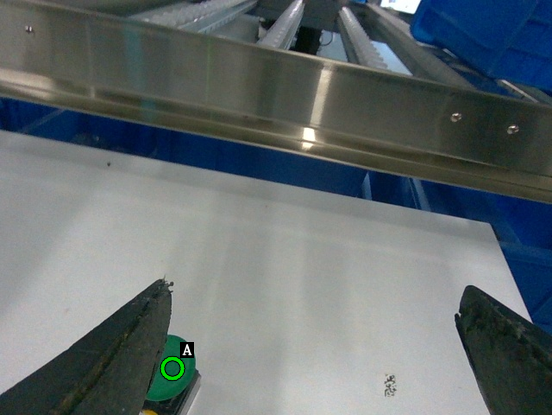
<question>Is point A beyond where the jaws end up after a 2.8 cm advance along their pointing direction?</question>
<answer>yes</answer>
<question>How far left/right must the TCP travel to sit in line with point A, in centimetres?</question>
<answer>7.4 cm left</answer>
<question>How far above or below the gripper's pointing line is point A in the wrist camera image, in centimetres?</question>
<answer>10.9 cm down</answer>
